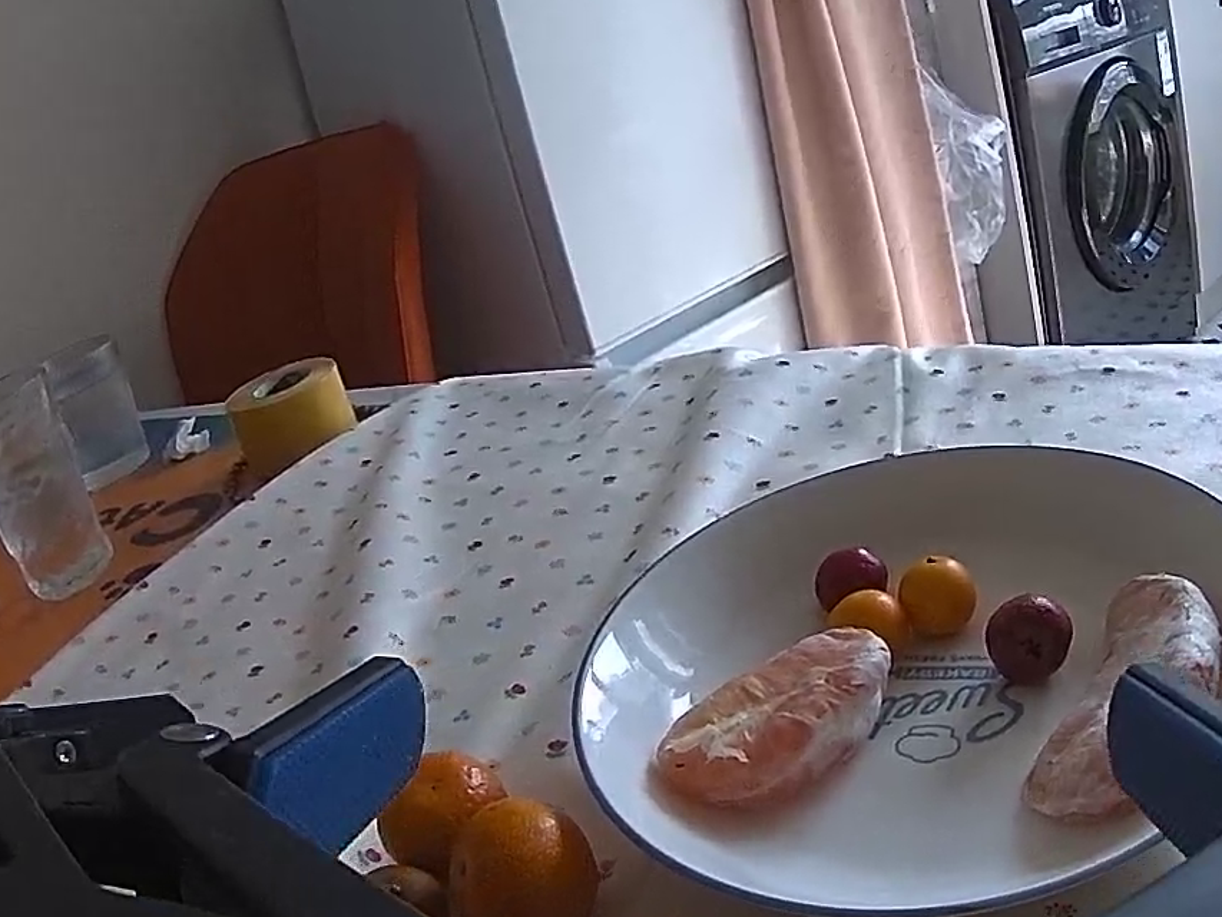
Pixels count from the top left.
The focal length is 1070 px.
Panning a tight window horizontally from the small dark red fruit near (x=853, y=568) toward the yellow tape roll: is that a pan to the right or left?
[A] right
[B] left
B
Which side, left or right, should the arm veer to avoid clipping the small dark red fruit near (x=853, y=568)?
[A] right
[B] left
B
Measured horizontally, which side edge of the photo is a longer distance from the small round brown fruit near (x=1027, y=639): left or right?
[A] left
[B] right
A
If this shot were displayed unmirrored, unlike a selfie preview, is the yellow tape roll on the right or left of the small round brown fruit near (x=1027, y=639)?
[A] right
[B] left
B
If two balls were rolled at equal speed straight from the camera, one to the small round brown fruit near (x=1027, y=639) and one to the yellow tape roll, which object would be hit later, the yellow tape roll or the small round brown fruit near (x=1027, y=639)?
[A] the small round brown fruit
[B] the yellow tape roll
B
